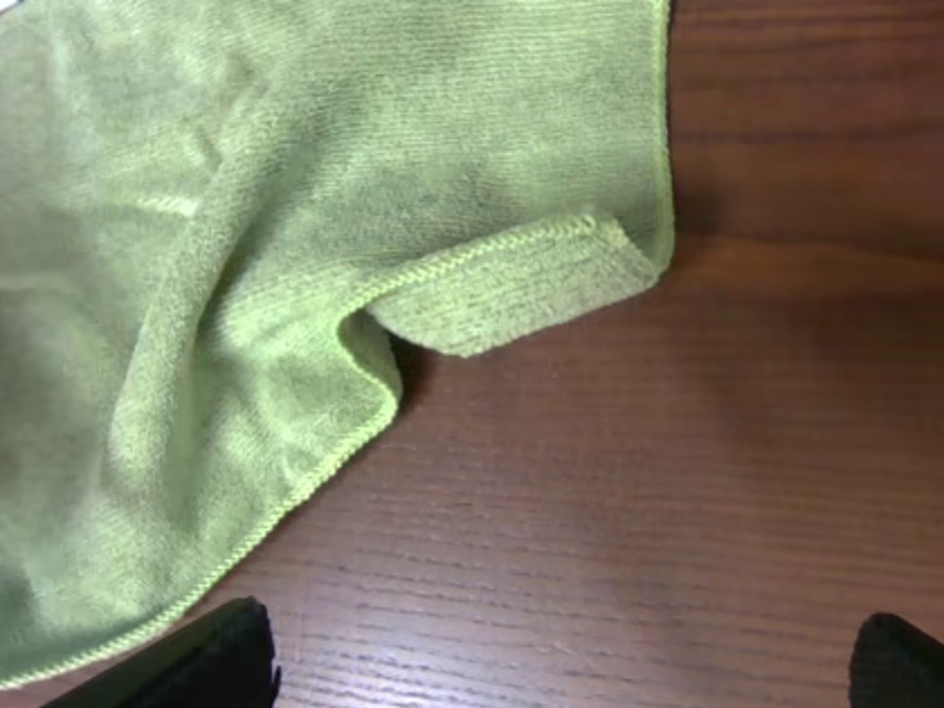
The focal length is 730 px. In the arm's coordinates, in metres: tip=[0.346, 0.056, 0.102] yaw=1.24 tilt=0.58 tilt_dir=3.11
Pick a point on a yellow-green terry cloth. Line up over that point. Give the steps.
Yellow-green terry cloth: at (214, 187)
Where the gripper would land: (636, 576)
Error right in the image ≈ -0.111 m
Error up in the image ≈ 0.106 m
Image right, in the arm's axes = (cos(yaw), sin(yaw)) = (cos(1.24), sin(1.24)) = (0.325, 0.946)
Image up, in the arm's axes = (-sin(yaw), cos(yaw)) = (-0.946, 0.325)
Move = error right × image right + error up × image up = -0.111 × (0.325, 0.946) + 0.106 × (-0.946, 0.325) = (-0.136, -0.071) m
Goal = tip + move = (0.346, 0.056) + (-0.136, -0.071) = (0.210, -0.015) m
Distance to move = √((-0.136)² + (-0.071)²) = 0.153 m
Lined up already (within 0.02 m)? 0.153 ≥ 0.02, so no
